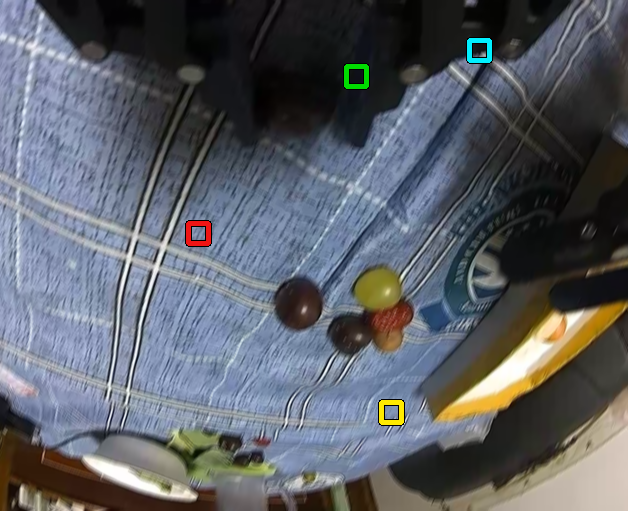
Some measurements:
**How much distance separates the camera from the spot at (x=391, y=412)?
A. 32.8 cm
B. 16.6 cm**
A. 32.8 cm

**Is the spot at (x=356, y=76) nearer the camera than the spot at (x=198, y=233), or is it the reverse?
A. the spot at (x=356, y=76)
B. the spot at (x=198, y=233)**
A. the spot at (x=356, y=76)

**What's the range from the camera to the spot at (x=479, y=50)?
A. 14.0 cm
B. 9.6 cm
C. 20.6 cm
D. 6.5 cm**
D. 6.5 cm

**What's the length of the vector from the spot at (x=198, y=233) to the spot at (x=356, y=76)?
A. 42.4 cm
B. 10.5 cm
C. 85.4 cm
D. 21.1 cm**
B. 10.5 cm

